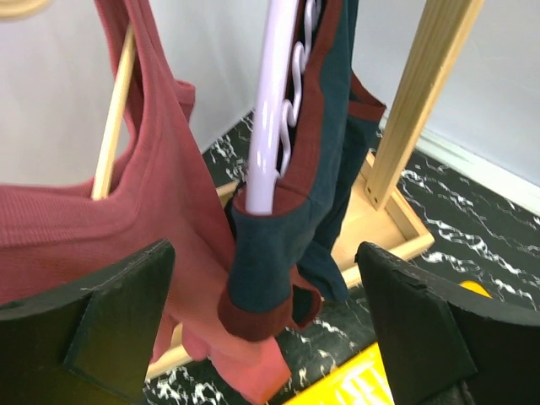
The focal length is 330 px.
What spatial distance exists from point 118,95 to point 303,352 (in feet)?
1.40

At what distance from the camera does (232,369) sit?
41.4 centimetres

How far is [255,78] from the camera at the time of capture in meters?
0.69

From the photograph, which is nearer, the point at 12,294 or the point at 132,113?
the point at 12,294

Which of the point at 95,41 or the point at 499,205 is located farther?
the point at 499,205

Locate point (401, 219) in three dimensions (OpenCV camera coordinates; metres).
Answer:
(0.215, 0.024, 0.543)

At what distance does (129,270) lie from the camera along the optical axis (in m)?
0.10

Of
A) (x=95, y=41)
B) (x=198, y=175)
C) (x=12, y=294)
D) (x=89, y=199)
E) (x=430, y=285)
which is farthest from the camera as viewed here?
(x=95, y=41)

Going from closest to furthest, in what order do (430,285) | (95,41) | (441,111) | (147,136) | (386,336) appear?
(430,285) < (386,336) < (147,136) < (95,41) < (441,111)

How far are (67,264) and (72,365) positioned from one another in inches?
4.47

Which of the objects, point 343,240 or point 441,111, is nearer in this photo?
point 343,240

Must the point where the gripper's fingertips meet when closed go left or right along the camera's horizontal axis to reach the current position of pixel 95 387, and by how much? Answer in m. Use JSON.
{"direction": "left", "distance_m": 0.043}

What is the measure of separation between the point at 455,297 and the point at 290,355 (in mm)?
449

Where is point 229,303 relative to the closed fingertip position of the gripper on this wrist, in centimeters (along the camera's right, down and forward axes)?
(-1.9, 3.1, 1.9)

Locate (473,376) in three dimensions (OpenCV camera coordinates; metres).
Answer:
(0.042, 0.035, 0.067)

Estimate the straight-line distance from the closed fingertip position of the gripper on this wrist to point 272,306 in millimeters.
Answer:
37

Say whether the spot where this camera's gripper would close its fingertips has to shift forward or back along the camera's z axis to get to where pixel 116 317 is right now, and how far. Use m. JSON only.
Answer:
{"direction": "back", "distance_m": 0.055}

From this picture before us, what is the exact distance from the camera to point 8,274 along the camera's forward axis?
0.14 meters

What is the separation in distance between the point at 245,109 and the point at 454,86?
0.41 meters

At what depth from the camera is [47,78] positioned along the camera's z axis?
382mm

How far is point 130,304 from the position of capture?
103mm

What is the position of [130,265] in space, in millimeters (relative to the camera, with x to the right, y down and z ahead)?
(-47, 20, 108)

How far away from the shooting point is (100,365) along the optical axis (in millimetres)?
86

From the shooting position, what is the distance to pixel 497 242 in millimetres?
544

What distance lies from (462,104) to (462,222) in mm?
229

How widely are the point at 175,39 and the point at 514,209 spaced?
62.7 centimetres

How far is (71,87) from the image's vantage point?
409 mm
